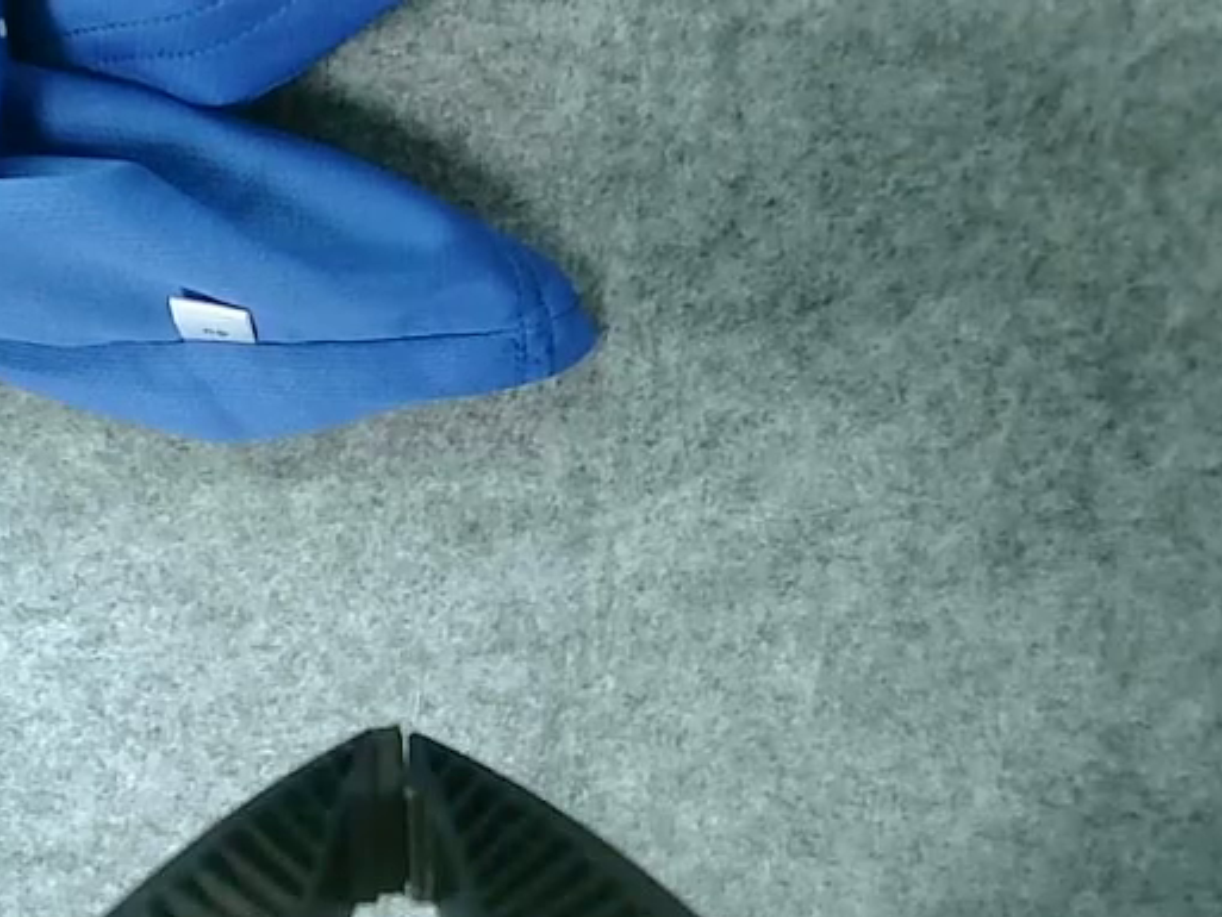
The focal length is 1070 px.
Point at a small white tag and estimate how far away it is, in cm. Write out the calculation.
Pixel: (201, 320)
Edges: (171, 317), (250, 321)
Apparent size = √((250 − 171)² + (321 − 317)²) = 79 px
Physical size ≈ 1.4 cm
Distance from the camera = focal length × physical size ÷ apparent size = 1070 × 1.4 ÷ 79 = 19.0 cm
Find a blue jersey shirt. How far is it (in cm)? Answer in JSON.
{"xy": [22, 189], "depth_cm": 17.2}
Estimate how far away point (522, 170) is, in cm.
21.3
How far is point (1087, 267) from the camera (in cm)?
20.7
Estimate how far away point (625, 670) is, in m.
0.234
